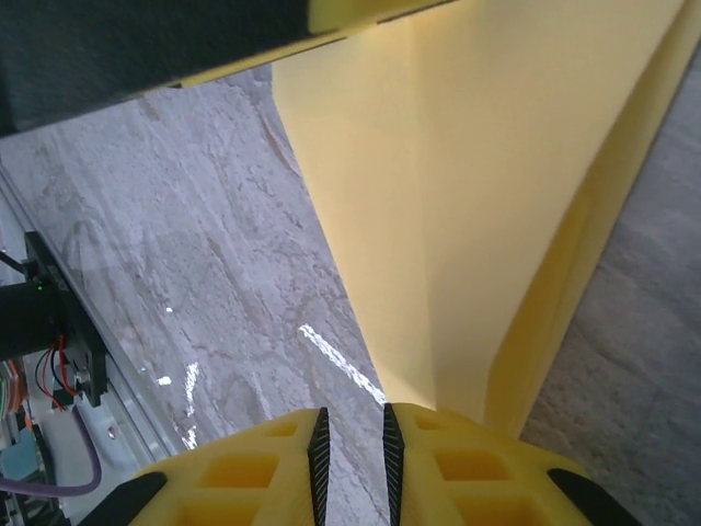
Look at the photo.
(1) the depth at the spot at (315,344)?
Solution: Estimated at 132 millimetres.
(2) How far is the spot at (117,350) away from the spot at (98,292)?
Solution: Around 44 millimetres.
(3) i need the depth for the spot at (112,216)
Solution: 248 millimetres, roughly.
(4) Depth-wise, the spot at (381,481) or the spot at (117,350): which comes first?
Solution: That would be the spot at (381,481).
